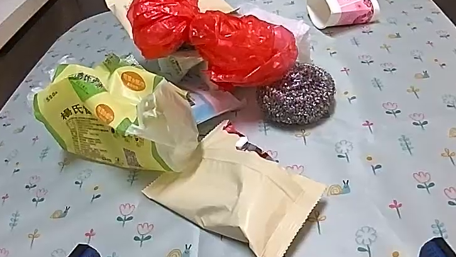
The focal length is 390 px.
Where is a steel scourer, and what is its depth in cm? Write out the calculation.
Position in the image: (297, 94)
Edge pixels: (269, 121), (331, 77)
Span in the image = √((331 - 269)² + (121 - 77)²) = 76 px
Real span ≈ 7.5 cm
Distance = focal length × real span / span in the image = 390 × 7.5 / 76 = 38.5 cm
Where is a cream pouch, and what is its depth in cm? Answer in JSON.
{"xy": [238, 203], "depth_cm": 26.7}
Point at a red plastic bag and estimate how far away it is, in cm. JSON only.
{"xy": [219, 33], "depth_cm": 32.7}
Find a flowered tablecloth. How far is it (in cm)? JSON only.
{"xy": [414, 112], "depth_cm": 36.6}
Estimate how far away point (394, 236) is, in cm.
26.6
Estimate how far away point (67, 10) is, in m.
0.882
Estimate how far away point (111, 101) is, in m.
0.294
